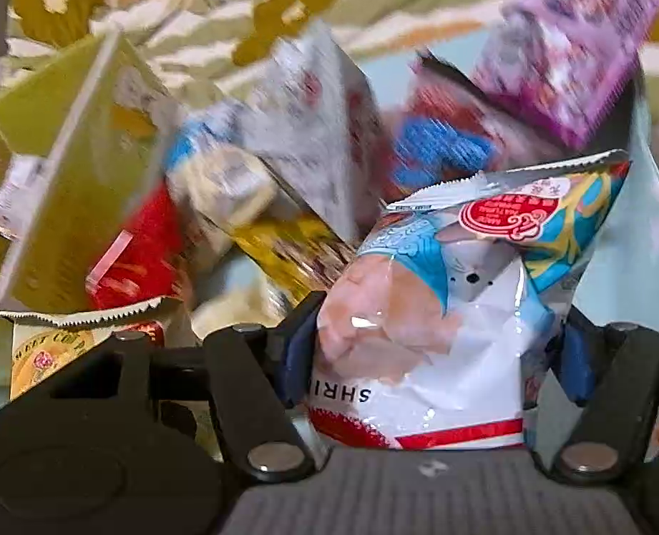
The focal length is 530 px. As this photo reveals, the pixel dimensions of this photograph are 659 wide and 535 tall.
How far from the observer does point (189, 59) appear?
3.111 feet

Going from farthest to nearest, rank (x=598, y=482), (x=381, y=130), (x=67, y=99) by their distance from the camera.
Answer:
1. (x=67, y=99)
2. (x=381, y=130)
3. (x=598, y=482)

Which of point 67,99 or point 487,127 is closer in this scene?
point 487,127

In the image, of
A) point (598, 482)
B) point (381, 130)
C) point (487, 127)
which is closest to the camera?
point (598, 482)

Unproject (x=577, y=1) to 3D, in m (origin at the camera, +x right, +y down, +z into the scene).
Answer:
(0.128, -0.140, 0.233)

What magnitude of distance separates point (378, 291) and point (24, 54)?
1.500 meters

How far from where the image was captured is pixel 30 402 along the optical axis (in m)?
0.070

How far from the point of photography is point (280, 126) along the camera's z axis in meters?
0.269

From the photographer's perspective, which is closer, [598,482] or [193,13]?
[598,482]

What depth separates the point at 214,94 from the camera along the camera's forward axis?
0.838 m

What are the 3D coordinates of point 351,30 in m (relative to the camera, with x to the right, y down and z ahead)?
(0.025, -0.349, 0.735)

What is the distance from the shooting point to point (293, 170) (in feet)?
0.915

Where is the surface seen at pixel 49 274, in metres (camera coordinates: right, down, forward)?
(-0.201, 0.012, 0.342)

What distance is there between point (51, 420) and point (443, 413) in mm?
73

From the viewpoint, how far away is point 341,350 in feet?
0.371

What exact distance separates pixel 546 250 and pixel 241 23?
97.5 cm

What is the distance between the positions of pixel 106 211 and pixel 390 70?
257 mm

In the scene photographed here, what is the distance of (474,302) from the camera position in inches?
4.00

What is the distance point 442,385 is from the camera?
105mm

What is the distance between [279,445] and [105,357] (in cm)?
4.0

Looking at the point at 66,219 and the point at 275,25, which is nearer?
the point at 66,219

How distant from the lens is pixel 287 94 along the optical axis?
263 millimetres

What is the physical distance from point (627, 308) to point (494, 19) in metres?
0.546
